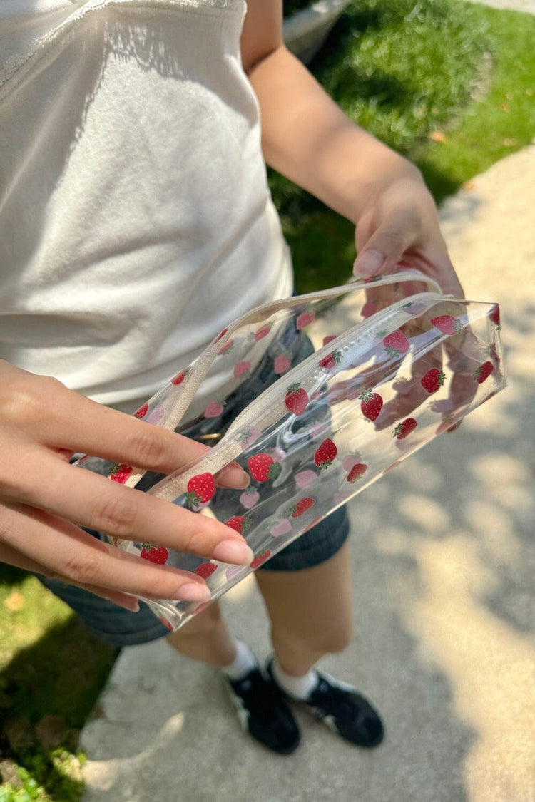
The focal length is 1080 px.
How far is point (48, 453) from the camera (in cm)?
78.8
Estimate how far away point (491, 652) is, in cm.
155.1
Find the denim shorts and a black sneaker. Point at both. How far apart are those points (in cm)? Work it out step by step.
Denim shorts: pixel (283, 560), depth ≈ 114.1 cm
Black sneaker: pixel (340, 710), depth ≈ 149.2 cm
Gap across the image ≈ 27.1 cm
Depth gap = 149.2 - 114.1 = 35.1 cm
Total distance = √(gap across the image² + depth gap²) = √(27.1² + 35.1²) = 44.3 cm
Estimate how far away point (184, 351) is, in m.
0.992
